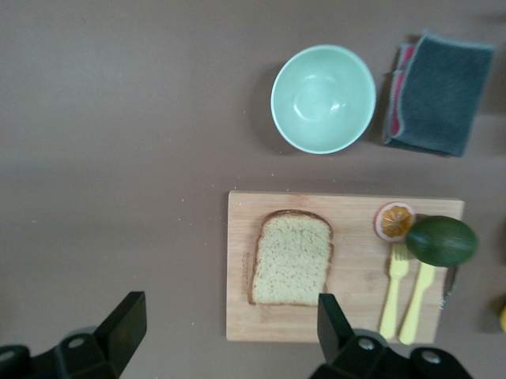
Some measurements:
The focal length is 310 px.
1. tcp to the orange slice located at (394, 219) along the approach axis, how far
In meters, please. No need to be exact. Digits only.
0.26
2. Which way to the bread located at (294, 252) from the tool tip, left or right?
right
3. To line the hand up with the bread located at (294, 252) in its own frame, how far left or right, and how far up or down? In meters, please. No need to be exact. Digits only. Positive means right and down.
+0.07, +0.05
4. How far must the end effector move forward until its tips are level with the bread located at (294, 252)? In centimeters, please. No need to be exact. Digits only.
25
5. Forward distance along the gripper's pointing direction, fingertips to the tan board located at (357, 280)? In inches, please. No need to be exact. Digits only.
11
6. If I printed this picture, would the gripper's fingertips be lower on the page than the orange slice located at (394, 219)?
yes
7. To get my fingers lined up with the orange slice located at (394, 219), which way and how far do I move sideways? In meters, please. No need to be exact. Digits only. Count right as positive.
+0.21
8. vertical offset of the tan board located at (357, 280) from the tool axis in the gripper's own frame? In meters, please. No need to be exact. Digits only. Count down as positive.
+0.11
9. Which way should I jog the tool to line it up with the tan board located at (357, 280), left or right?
right
